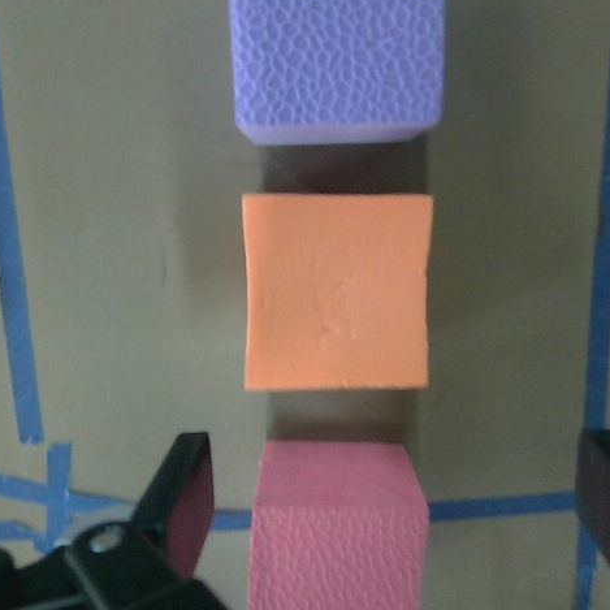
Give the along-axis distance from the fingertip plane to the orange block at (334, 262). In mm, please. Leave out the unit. 40
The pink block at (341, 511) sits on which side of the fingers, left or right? left
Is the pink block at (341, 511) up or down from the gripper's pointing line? down
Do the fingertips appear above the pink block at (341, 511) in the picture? Yep.
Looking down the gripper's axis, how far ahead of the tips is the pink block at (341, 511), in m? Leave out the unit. 0.037
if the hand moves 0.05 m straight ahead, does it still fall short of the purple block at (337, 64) Nope.
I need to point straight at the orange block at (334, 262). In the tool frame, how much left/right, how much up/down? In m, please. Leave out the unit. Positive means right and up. -0.017, 0.042
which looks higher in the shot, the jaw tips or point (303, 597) The jaw tips.
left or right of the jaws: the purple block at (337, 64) left
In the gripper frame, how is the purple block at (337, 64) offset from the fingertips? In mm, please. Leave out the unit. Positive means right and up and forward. -16, 99, 29
